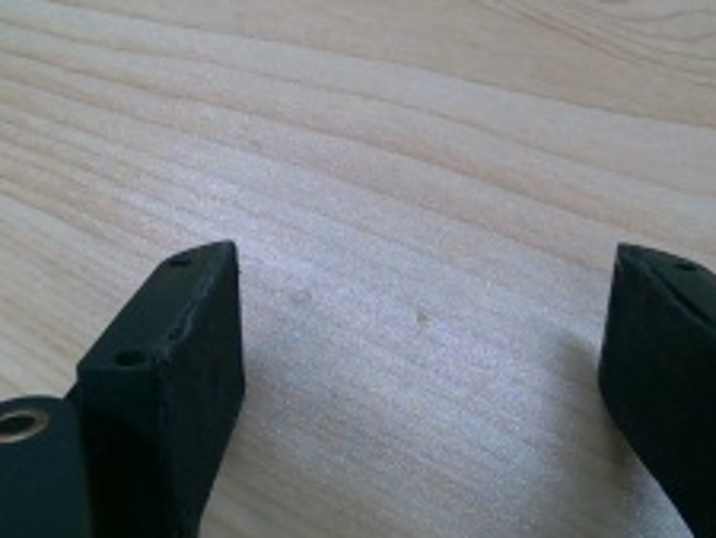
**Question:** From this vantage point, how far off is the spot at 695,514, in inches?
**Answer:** About 2.9 inches.

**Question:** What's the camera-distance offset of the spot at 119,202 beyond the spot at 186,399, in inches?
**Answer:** I'd say 2.1 inches.

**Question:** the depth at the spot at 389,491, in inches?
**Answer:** The camera is 3.9 inches from the spot at 389,491.

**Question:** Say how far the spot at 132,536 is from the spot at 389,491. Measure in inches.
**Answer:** My estimate is 1.6 inches.

